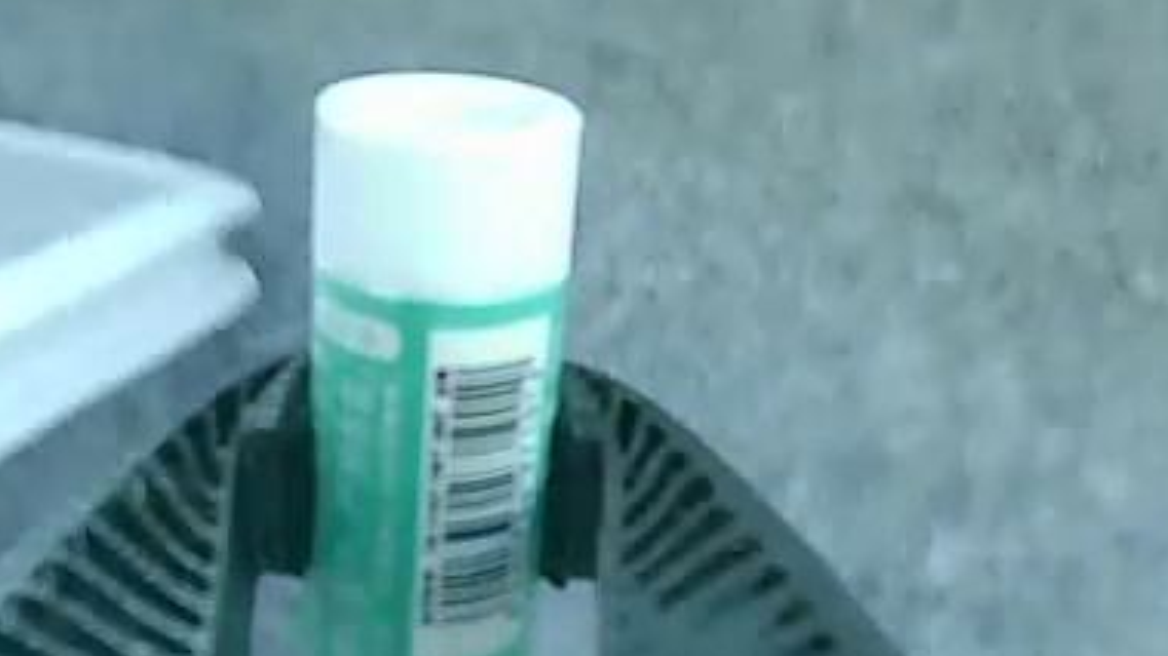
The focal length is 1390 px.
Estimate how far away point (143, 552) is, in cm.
10.1
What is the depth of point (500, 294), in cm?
11.5
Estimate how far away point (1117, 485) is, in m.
0.214
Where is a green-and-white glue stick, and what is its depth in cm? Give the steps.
Pixel: (445, 177)
Edges: (319, 470), (541, 476)
Size in pixels = √((541 - 319)² + (476 - 470)²) = 222 px
Real size ≈ 1.9 cm
Distance from the camera = focal length × real size / size in pixels = 1390 × 1.9 / 222 = 11.9 cm
